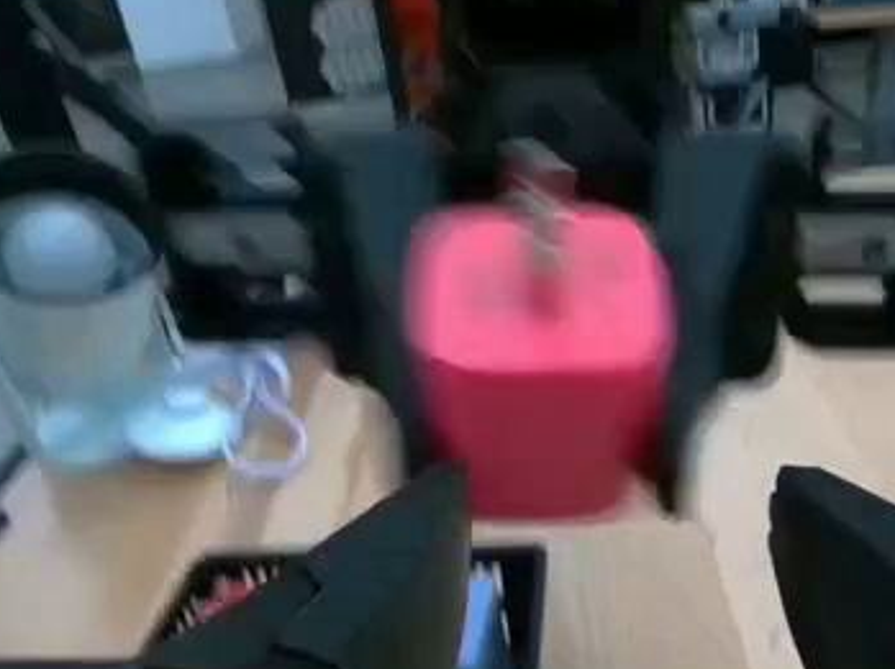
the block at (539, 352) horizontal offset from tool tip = left by 10 millimeters
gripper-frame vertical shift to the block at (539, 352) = up by 17 millimeters
